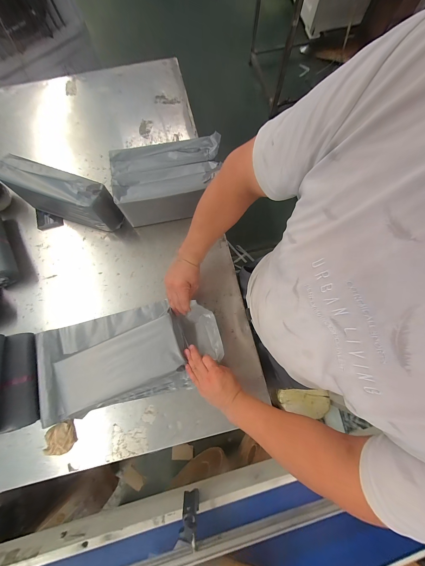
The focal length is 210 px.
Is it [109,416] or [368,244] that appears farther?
[109,416]

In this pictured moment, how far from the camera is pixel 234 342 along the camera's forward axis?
0.63 metres

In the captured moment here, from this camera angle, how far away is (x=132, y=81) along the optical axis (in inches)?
34.47

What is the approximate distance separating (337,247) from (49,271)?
2.682 ft

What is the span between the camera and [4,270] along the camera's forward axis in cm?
62.6

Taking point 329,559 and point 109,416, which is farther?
point 329,559

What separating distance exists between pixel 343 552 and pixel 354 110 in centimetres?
122.5

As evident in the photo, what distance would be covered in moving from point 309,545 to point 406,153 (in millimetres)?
1137

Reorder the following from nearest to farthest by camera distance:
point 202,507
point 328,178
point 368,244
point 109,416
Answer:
point 368,244, point 328,178, point 109,416, point 202,507

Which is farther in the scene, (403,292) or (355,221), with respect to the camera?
(355,221)

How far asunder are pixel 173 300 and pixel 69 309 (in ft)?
1.22

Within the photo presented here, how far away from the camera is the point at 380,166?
0.584 feet

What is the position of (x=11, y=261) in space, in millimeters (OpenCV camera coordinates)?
(-632, -68, 663)

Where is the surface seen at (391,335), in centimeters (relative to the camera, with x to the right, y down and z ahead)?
(16.2, 4.7, 19.0)

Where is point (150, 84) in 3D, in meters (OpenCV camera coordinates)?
(-0.257, -0.827, 0.879)

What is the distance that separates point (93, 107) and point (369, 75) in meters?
1.09

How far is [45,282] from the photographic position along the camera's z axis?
68.0 cm

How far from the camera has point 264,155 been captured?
31.3 centimetres

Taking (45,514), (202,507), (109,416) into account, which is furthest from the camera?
(45,514)

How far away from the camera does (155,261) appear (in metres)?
0.69

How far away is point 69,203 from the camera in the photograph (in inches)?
23.43

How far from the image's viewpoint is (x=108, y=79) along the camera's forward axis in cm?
89.8

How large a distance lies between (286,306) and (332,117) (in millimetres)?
225
